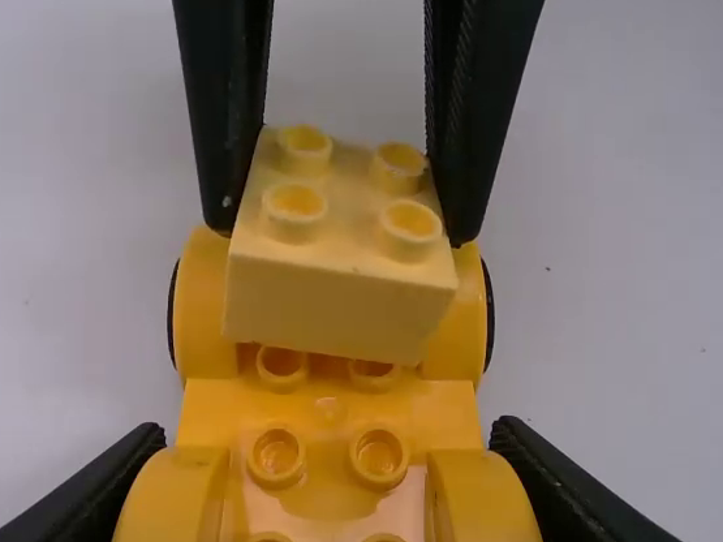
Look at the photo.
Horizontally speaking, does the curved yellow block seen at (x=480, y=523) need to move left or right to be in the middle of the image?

Left

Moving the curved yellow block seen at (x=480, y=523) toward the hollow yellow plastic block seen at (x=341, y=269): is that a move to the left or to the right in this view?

Left

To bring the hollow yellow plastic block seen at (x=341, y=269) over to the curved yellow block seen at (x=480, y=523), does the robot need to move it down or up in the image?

Down

